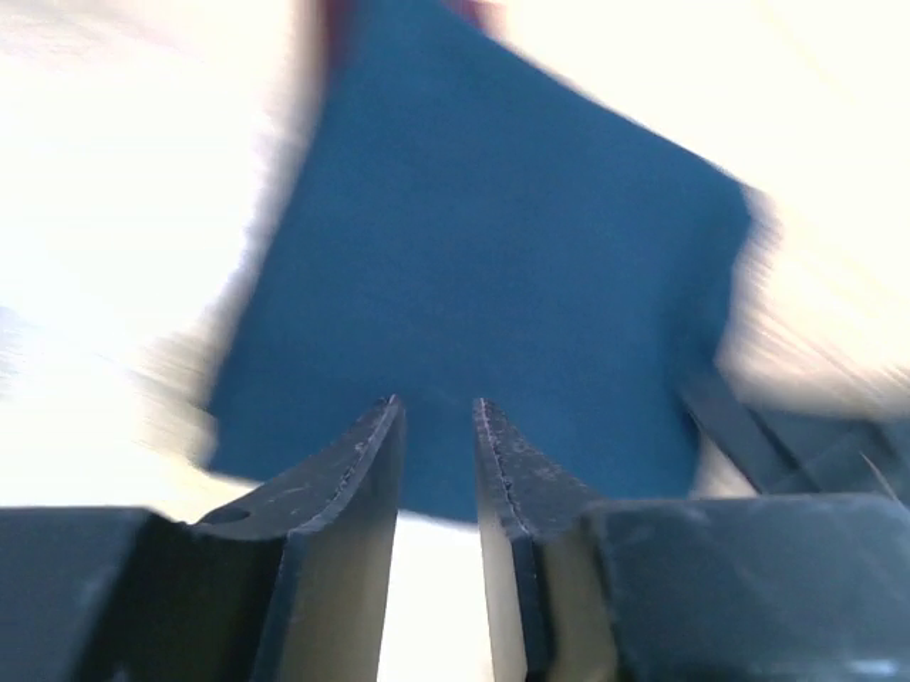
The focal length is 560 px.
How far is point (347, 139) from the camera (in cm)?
24.6
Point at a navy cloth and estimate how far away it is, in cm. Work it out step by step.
Pixel: (491, 237)
Endpoints: (435, 515), (534, 68)
Apparent size = √((534 − 435)² + (515 − 68)²) = 458 px
Real size ≈ 22.9 cm
Depth = focal length × real size ÷ apparent size = 560 × 22.9 ÷ 458 = 28.0 cm
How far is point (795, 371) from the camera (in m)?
0.369
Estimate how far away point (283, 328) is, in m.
0.240
